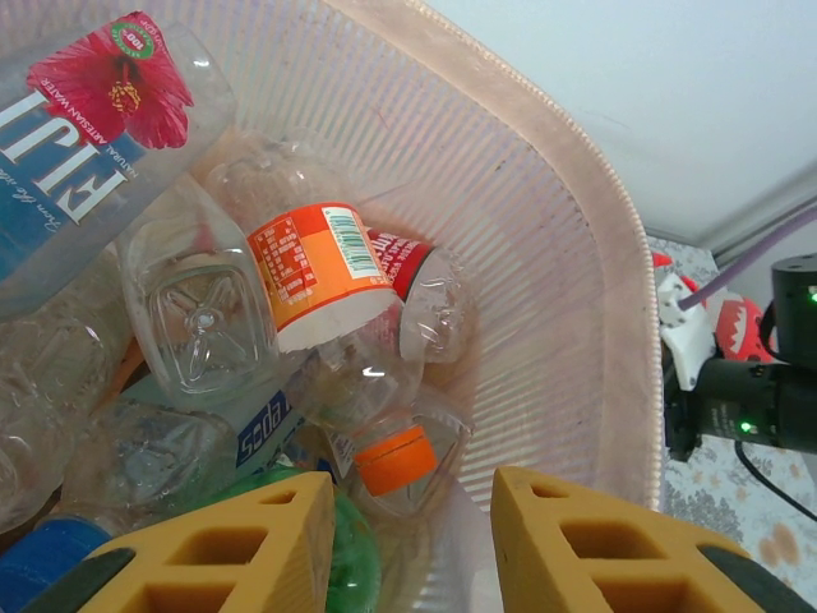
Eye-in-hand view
how much do we shift the wrist sideways to center the fingers on the red flower label at (89, 141)
Left 0.096 m.

The orange label at (314, 275) — left of the gripper or not? True or false?
True.

Moving forward 0.07 m along where it's aimed, does the hand stay short of the orange label at (314, 275)? True or false?
True.

After going 0.13 m forward, am I still short of the red flower label at (89, 141)? True or false?
False.

